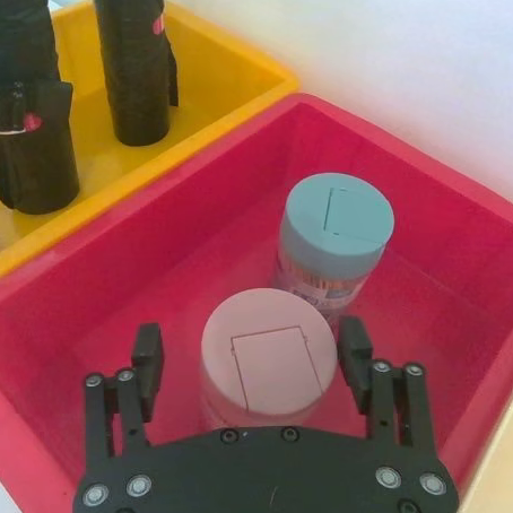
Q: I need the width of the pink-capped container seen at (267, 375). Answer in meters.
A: 0.048 m
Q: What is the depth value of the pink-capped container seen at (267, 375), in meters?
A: 0.151 m
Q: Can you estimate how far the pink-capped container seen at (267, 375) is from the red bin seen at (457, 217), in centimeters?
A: 15.4 cm
